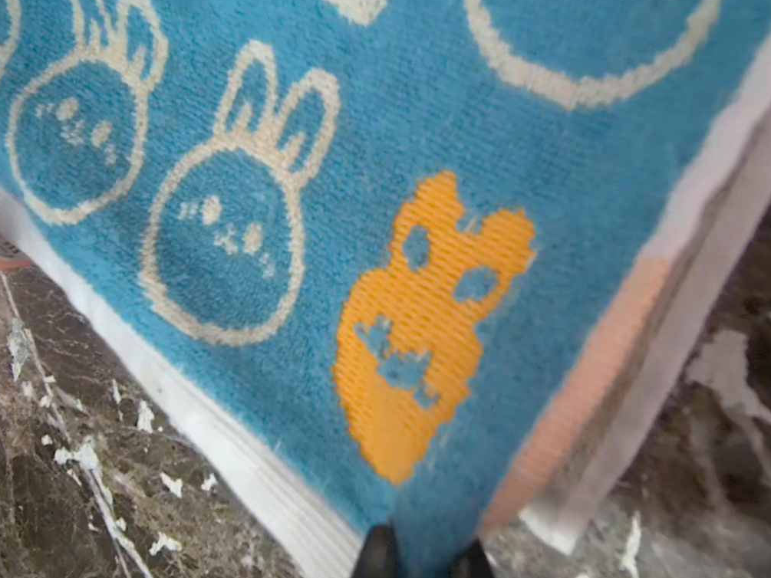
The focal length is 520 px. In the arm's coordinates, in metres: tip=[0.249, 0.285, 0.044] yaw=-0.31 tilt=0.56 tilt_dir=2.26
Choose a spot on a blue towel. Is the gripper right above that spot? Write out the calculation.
Blue towel: at (358, 49)
Going straight down, the gripper lands at: (412, 552)
Offset right in the picture ≈ -0.025 m
Offset up in the picture ≈ 0.088 m
Picture right, in the arm's axes = (cos(yaw), sin(yaw)) = (cos(-0.31), sin(-0.31)) = (0.952, -0.305)
Picture up, in the arm's axes = (-sin(yaw), cos(yaw)) = (0.305, 0.952)
Move = offset right × picture right + offset up × picture up = -0.025 × (0.952, -0.305) + 0.088 × (0.305, 0.952) = (0.003, 0.091) m
Goal = tip + move = (0.249, 0.285) + (0.003, 0.091) = (0.252, 0.376) m
Length of the move = √(0.003² + 0.091²) = 0.091 m
Lined up (within 0.02 m)? 0.091 ≥ 0.02, so no
